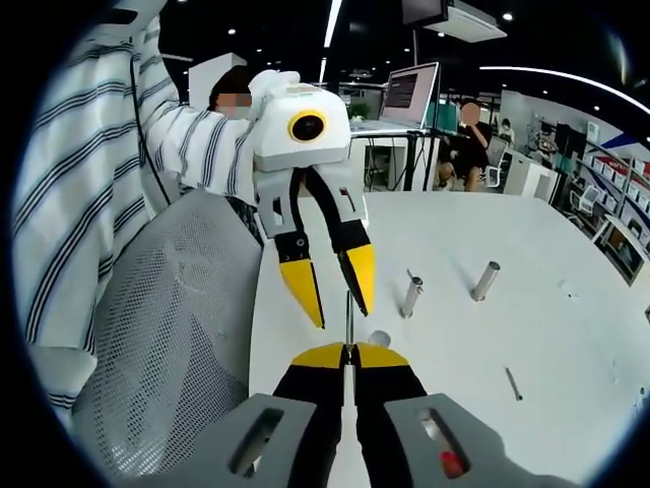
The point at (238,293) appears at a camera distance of two hundred ninety millimetres.
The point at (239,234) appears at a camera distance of three hundred thirty-nine millimetres.
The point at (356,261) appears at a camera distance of one hundred forty-six millimetres.
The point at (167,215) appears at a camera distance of two hundred nine millimetres.
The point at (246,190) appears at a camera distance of two hundred thirty-two millimetres.
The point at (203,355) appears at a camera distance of one hundred eighty-five millimetres.
